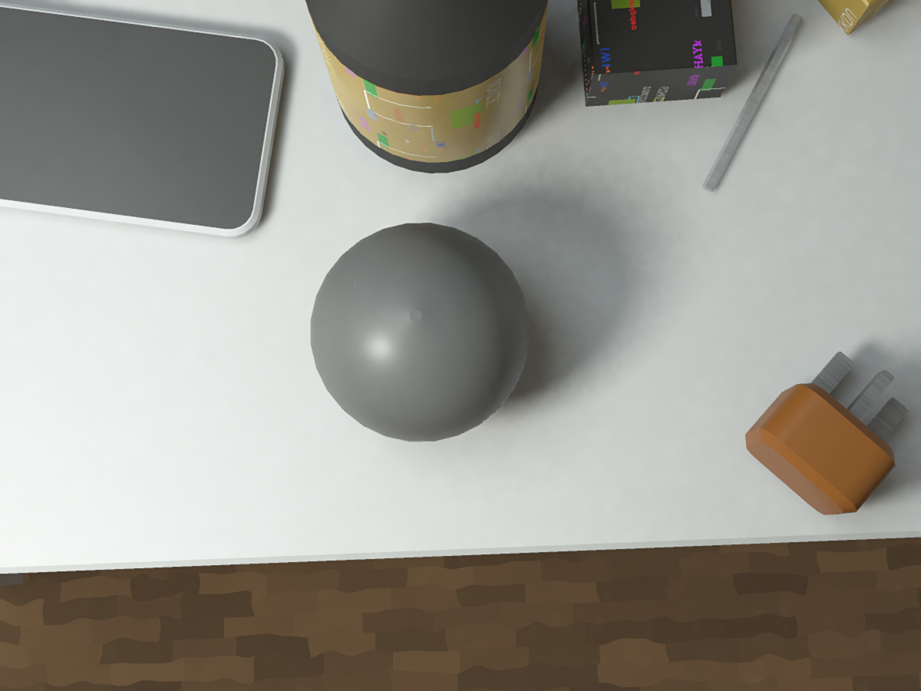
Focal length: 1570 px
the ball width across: 6.5 cm
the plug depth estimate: 46.4 cm
